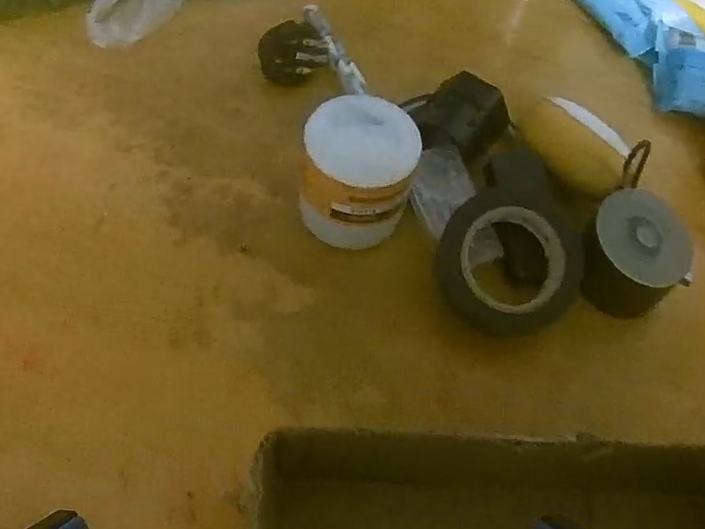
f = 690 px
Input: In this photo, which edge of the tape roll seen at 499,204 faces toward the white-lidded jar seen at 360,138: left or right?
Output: left
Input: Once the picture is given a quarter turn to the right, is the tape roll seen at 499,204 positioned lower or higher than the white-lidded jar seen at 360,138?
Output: lower
